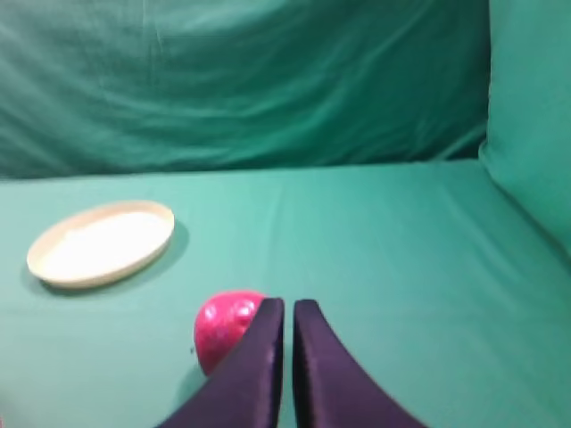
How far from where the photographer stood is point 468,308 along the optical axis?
1.436 feet

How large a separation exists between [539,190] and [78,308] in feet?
1.805

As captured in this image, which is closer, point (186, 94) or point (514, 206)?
point (514, 206)

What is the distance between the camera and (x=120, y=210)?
0.679m

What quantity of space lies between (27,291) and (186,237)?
0.649 feet

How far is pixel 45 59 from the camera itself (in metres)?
0.775

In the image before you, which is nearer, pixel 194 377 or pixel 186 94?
pixel 194 377

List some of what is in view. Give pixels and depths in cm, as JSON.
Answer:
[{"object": "cloth wall", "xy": [530, 134], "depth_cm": 53.8}, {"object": "apple", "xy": [224, 329], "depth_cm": 35.1}]

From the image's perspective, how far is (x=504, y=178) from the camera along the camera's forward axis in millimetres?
610

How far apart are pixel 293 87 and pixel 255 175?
158 mm

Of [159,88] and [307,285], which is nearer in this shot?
[307,285]

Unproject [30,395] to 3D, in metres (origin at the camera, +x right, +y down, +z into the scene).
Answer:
(-0.224, 0.168, 0.412)

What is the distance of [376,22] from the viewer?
2.162 feet

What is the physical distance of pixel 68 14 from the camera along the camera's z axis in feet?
2.394

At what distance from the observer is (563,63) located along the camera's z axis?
0.460 meters

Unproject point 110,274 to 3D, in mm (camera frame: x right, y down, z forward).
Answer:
(-198, 75, 531)

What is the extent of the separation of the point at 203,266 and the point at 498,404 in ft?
1.117

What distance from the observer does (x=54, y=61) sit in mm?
775
